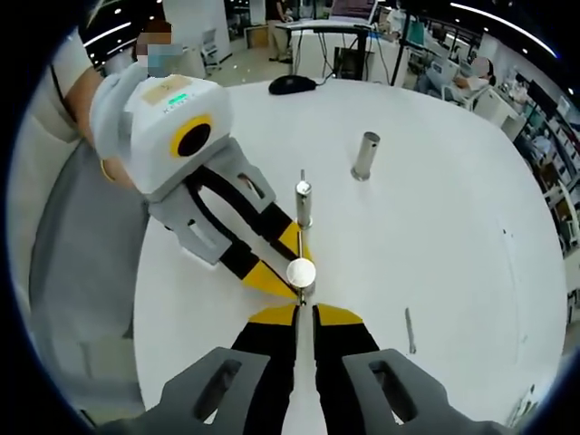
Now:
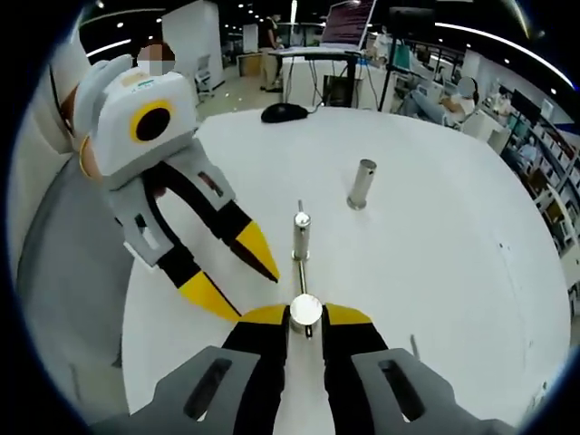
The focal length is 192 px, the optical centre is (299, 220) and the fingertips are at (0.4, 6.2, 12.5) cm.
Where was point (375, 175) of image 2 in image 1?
[378, 148]
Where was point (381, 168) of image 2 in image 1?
[386, 141]
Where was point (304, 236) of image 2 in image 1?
[306, 204]
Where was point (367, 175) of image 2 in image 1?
[370, 148]
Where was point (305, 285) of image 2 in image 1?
[304, 250]
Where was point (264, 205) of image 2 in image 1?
[270, 174]
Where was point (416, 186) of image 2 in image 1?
[422, 161]
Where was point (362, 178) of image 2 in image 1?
[366, 151]
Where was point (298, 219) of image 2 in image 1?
[299, 188]
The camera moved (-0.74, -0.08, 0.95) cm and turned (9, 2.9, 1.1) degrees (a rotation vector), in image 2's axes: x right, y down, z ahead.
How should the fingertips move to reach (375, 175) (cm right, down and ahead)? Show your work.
Same point in image 1: (378, 148)
Lens distortion: too large to triangulate
Depth by eye: about 28.4 cm
Right of the camera: about 12.1 cm
Down from the camera: about -7.2 cm
Offset = (right, down, depth) - fingertips = (12.1, -7.2, 28.4) - (0.4, 6.2, 12.5) = (11.7, -13.4, 15.9) cm
Would closing now pinch that exact spot? no
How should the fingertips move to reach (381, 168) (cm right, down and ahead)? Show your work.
Same point in image 1: (386, 141)
Lens distortion: too large to triangulate
Depth by eye: about 29.8 cm
Right of the camera: about 14.0 cm
Down from the camera: about -8.9 cm
Offset = (right, down, depth) - fingertips = (14.0, -8.9, 29.8) - (0.4, 6.2, 12.5) = (13.6, -15.1, 17.3) cm
Would closing now pinch that exact spot? no
